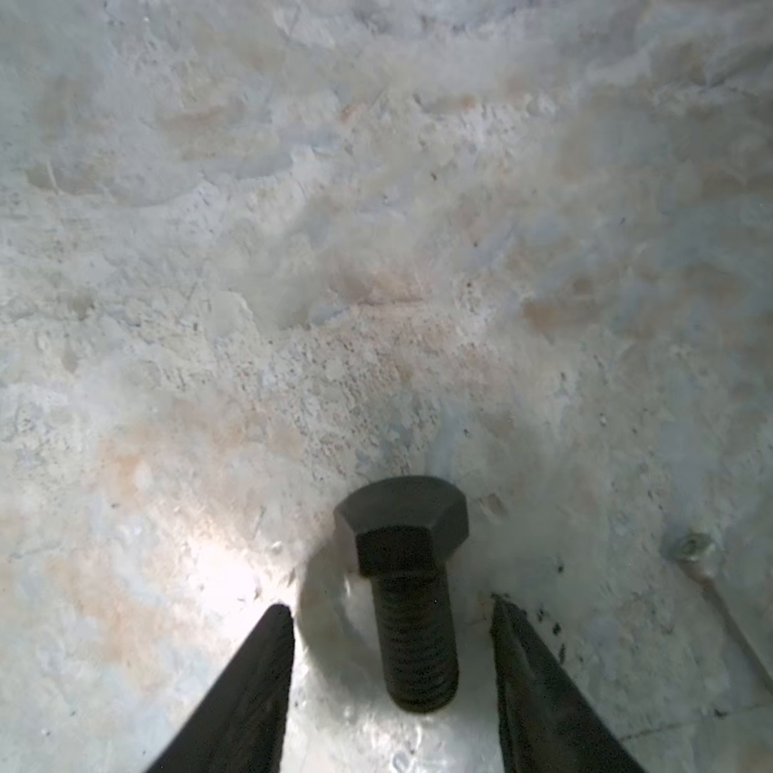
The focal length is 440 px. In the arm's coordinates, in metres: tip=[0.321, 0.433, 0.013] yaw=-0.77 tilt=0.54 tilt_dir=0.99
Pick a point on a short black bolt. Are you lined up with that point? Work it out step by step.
Short black bolt: pixel (412, 590)
Where the gripper would land: (380, 630)
Error right in the image ≈ 0.008 m
Error up in the image ≈ 0.012 m
Image right, in the arm's axes = (cos(yaw), sin(yaw)) = (cos(-0.77), sin(-0.77)) = (0.718, -0.696)
Image up, in the arm's axes = (-sin(yaw), cos(yaw)) = (0.696, 0.718)
Move = error right · image right + error up · image up = 0.008 · (0.718, -0.696) + 0.012 · (0.696, 0.718) = (0.014, 0.003) m
Goal = tip + move = (0.321, 0.433) + (0.014, 0.003) = (0.335, 0.436) m
Length of the move = √(0.014² + 0.003²) = 0.014 m
Lined up (within 0.02 m)? 0.014 < 0.02, so yes
